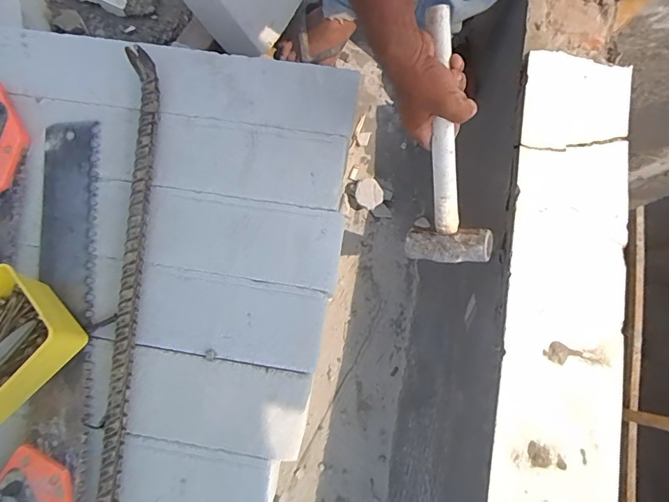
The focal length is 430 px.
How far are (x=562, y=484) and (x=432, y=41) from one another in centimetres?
49.3

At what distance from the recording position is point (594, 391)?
1.624 ft

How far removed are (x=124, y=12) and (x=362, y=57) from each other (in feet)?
1.45

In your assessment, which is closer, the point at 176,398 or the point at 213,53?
the point at 176,398

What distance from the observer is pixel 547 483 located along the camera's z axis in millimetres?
477

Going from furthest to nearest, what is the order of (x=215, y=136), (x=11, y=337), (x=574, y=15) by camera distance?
1. (x=574, y=15)
2. (x=215, y=136)
3. (x=11, y=337)

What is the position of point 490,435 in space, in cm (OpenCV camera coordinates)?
(17.1, 20.3, 49.1)

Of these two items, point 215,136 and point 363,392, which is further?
point 363,392

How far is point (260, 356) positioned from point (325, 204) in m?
0.20

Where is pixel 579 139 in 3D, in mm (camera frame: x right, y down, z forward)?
(301, -138, 554)

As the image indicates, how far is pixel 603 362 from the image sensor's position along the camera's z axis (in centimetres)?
50.0

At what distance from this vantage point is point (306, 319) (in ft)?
1.71

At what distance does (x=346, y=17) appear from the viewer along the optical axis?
73.2 centimetres

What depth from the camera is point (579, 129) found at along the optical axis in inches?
21.85

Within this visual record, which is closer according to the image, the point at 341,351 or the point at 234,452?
the point at 234,452

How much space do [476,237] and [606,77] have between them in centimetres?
26.4

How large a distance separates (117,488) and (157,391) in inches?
4.24

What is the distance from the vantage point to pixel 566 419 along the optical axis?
49.2cm

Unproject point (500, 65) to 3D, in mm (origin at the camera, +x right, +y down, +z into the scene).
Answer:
(243, -273, 651)

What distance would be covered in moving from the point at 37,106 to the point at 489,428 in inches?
27.13

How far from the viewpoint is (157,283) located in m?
0.52

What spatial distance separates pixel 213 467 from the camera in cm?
48.4

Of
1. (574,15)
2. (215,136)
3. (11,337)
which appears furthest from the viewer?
(574,15)
